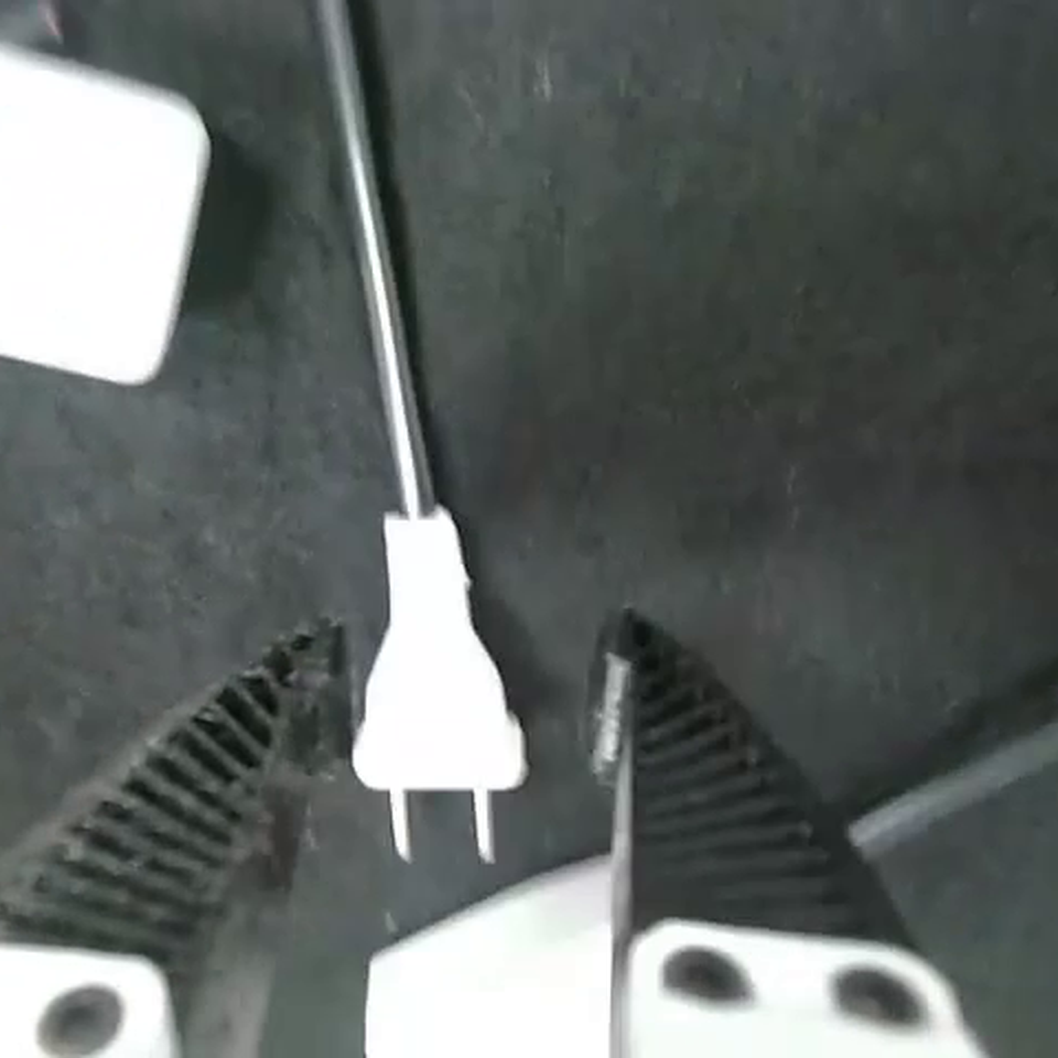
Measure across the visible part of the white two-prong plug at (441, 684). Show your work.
Actual size ≈ 3.9 cm
Edges: (438, 791), (446, 513)
Size in the image = √((446 − 438)² + (791 − 513)²) = 278 px
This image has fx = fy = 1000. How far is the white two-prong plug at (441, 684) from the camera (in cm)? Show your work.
Distance = focal length × actual size ÷ size in the image = 1000 × 3.9 ÷ 278 = 14.0 cm
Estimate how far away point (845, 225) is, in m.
0.12
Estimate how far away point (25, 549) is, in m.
0.15
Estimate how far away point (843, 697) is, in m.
0.15
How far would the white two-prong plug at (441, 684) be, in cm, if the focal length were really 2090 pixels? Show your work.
Distance = focal length × actual size ÷ size in the image = 2090 × 3.9 ÷ 278 = 29.3 cm
